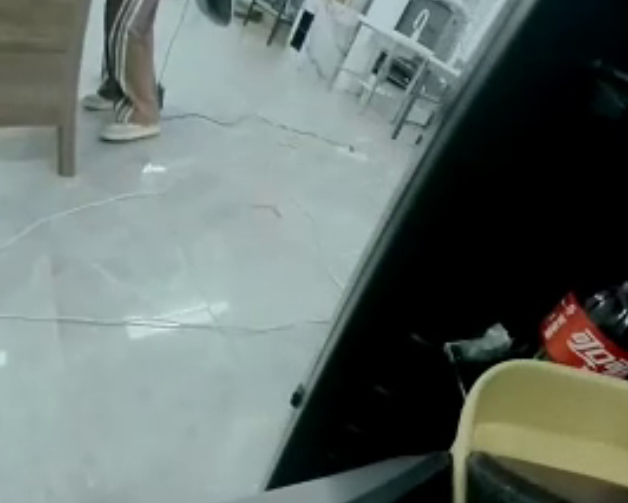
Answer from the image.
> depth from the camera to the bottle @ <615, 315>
Estimated at 131 mm.
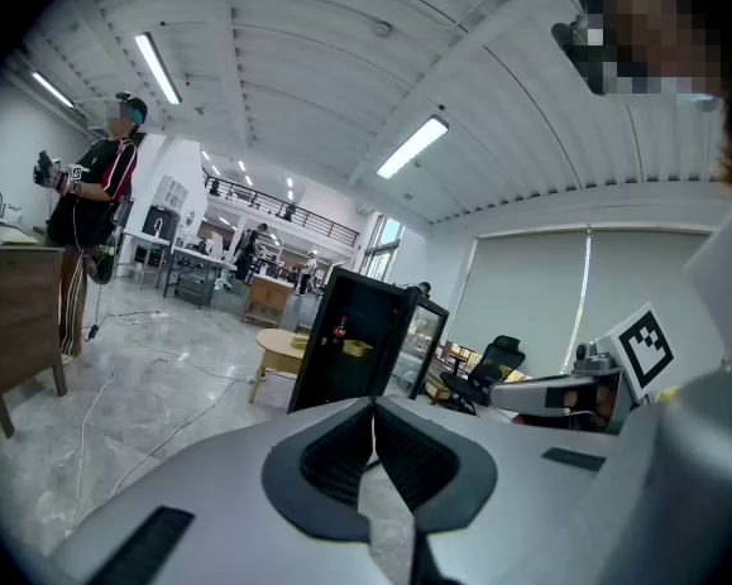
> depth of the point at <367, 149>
Estimated at 2243 mm.
